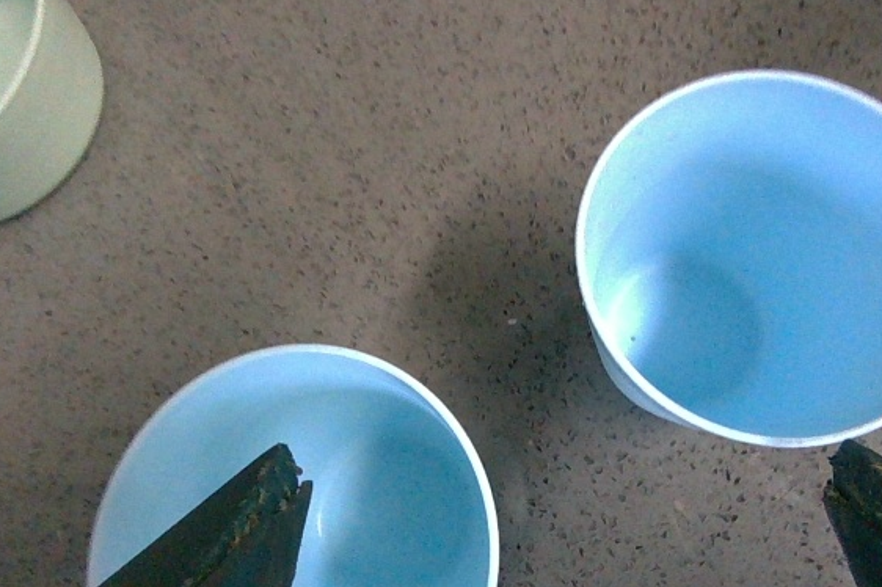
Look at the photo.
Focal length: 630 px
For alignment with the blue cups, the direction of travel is right.
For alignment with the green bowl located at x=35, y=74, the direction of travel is left.
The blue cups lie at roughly 176 mm from the camera.
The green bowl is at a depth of 198 mm.
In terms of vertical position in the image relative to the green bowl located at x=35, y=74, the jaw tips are further down.
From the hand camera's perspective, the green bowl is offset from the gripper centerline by 38 mm up.
